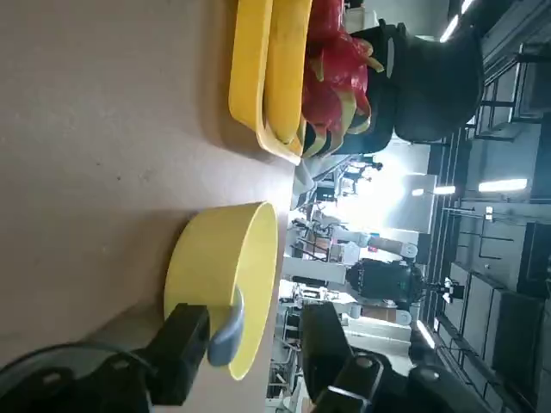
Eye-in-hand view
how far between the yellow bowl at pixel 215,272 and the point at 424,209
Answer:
682.4 cm
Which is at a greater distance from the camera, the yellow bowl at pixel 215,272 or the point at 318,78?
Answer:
The point at 318,78
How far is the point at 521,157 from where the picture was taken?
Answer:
532.3 cm
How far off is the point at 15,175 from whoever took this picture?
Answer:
9.9 cm
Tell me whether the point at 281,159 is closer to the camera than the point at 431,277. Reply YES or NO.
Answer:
YES
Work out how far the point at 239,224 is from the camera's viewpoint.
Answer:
19.2 cm
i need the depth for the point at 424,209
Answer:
637.7 cm
